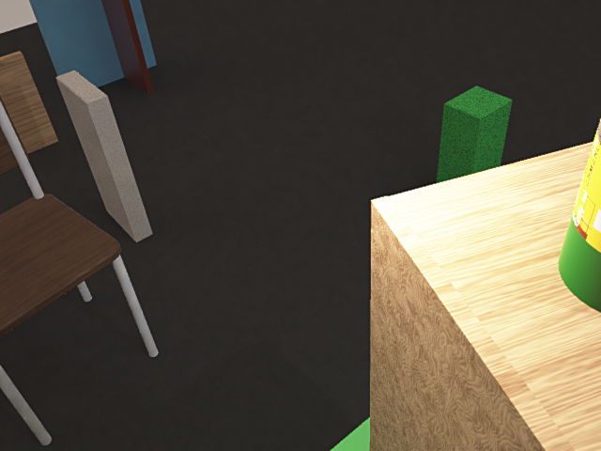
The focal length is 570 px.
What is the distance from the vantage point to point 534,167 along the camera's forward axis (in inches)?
17.05

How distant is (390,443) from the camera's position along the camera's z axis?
554 mm

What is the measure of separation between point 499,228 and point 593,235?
8.2cm

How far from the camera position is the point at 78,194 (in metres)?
2.50

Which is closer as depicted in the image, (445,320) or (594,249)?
(594,249)

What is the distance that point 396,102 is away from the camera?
9.488 feet

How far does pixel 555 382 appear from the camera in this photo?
11.58 inches

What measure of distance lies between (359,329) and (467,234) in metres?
1.48

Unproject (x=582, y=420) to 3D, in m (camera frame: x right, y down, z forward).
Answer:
(0.137, 0.095, 0.278)

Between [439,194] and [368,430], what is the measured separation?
0.60m

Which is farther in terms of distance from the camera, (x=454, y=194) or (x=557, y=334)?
(x=454, y=194)

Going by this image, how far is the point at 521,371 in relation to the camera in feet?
0.99

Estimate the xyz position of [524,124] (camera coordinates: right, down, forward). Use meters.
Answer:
(1.039, -0.469, 2.653)

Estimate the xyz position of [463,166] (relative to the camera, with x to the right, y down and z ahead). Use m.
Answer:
(0.594, -0.214, 2.085)

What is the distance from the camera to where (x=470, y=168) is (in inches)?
81.12

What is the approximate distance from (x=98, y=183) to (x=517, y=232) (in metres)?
2.12

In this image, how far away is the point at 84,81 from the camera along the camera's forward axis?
1.95 metres

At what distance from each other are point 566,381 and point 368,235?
1869 millimetres

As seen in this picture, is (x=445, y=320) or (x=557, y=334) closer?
(x=557, y=334)

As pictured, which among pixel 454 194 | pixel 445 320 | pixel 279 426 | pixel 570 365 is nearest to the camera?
pixel 570 365

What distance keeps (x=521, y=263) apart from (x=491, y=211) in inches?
2.04

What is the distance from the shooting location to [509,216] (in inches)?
15.49

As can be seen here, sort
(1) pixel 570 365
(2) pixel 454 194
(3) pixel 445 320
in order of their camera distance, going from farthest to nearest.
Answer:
(2) pixel 454 194 > (3) pixel 445 320 > (1) pixel 570 365
